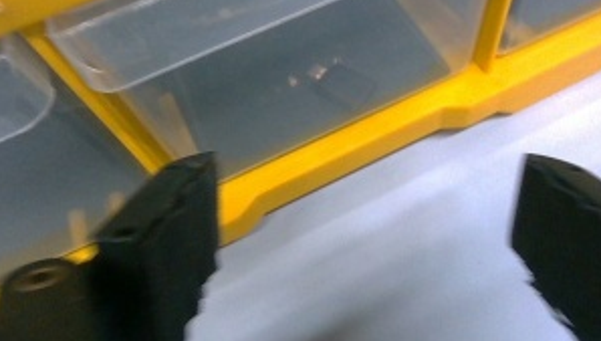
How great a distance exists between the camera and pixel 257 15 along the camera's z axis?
0.306 feet

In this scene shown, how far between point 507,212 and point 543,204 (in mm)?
80

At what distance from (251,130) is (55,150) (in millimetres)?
53

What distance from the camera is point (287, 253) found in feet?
0.548

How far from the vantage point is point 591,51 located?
163 mm

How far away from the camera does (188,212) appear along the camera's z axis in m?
0.082

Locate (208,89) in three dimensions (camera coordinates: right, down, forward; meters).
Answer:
(-0.024, -0.021, 0.117)

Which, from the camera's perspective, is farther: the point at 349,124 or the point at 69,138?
the point at 349,124

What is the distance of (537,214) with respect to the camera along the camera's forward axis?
88mm

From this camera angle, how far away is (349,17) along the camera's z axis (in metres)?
0.116

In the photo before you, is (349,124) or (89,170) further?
(349,124)

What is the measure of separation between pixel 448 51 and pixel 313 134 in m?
0.055

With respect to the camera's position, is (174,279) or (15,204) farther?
(15,204)

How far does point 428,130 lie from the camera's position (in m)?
0.167

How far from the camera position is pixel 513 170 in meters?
0.167

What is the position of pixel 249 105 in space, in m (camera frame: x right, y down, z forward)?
(-0.015, -0.019, 0.129)

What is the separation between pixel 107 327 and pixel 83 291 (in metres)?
0.013

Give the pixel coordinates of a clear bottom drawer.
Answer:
(303, 77)
